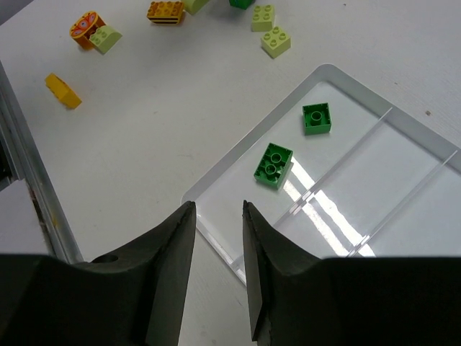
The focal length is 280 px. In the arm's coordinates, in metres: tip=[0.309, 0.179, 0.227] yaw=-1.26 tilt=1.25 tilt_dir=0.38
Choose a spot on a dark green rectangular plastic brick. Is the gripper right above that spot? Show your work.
Dark green rectangular plastic brick: pixel (272, 169)
Where the gripper would land: (262, 249)
Error right in the picture ≈ 0.018 m
Error up in the picture ≈ 0.097 m
Picture right, in the arm's axes = (cos(yaw), sin(yaw)) = (cos(-1.26), sin(-1.26)) = (0.306, -0.952)
Picture up, in the arm's axes = (-sin(yaw), cos(yaw)) = (0.952, 0.306)
Move = error right × picture right + error up × picture up = 0.018 × (0.306, -0.952) + 0.097 × (0.952, 0.306) = (0.098, 0.013) m
New position = tip + move = (0.309, 0.179) + (0.098, 0.013) = (0.407, 0.192) m
Length of the move = √(0.098² + 0.013²) = 0.099 m
Lined up (within 0.02 m)? 0.099 ≥ 0.02, so no
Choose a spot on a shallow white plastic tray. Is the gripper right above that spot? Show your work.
Shallow white plastic tray: pixel (372, 187)
Where the gripper would land: (262, 249)
Error right in the picture ≈ 0.134 m
Error up in the picture ≈ 0.070 m
Picture right, in the arm's axes = (cos(yaw), sin(yaw)) = (cos(-1.26), sin(-1.26)) = (0.306, -0.952)
Picture up, in the arm's axes = (-sin(yaw), cos(yaw)) = (0.952, 0.306)
Move = error right × picture right + error up × picture up = 0.134 × (0.306, -0.952) + 0.070 × (0.952, 0.306) = (0.108, -0.106) m
New position = tip + move = (0.309, 0.179) + (0.108, -0.106) = (0.417, 0.073) m
Length of the move = √(0.108² + (-0.106)²) = 0.151 m
Lined up (within 0.02 m)? 0.151 ≥ 0.02, so no
